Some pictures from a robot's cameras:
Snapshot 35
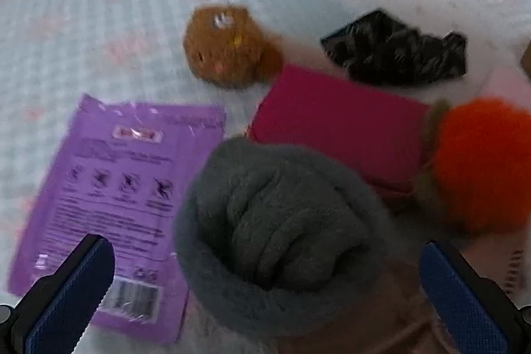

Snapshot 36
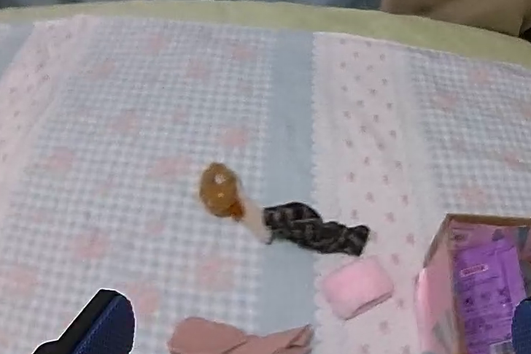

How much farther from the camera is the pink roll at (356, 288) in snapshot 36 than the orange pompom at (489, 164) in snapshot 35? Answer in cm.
35.1 cm.
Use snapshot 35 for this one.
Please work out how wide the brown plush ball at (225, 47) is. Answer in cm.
About 7.6 cm.
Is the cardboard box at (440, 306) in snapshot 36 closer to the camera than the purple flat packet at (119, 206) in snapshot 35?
No.
